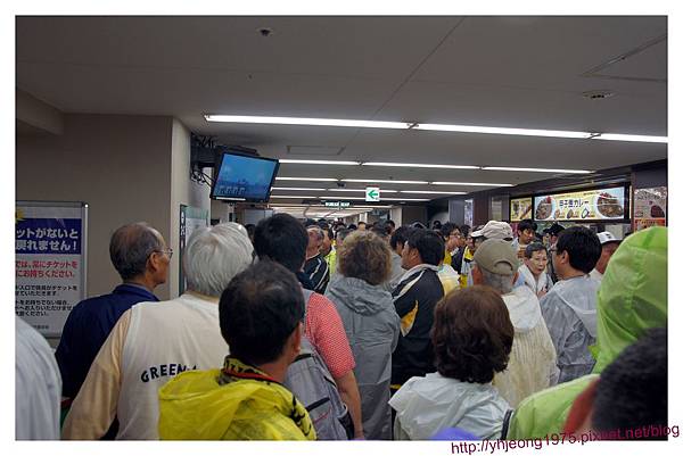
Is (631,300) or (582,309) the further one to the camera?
(582,309)

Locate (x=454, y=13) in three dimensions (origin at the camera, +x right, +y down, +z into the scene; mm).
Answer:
(460, -874, 1957)

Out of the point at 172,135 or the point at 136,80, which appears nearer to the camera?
the point at 136,80

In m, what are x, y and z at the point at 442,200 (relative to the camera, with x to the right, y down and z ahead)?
(3.03, -0.82, 14.50)

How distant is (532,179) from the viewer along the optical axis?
911 cm

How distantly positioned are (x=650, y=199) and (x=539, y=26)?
5.80 metres

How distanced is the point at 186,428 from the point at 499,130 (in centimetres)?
434

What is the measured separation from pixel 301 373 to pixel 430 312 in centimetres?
128

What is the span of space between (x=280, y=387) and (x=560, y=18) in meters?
2.05

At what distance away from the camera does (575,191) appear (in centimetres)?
900

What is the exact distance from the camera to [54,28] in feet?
7.42

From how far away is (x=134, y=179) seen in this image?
4.05 m

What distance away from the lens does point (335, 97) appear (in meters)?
3.52

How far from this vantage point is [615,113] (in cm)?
394

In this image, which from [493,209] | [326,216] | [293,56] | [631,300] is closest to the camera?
[631,300]

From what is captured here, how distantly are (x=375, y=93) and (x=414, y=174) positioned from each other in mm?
5183

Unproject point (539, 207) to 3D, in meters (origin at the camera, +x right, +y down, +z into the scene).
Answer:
(4.08, -0.42, 9.95)

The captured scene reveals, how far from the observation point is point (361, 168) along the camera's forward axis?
787 centimetres

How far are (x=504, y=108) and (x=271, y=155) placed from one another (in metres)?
3.35

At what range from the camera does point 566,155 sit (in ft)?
20.4

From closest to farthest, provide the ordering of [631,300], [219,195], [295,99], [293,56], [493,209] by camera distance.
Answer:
[631,300]
[293,56]
[295,99]
[219,195]
[493,209]

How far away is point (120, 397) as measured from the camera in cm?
149

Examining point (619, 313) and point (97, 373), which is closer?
point (619, 313)
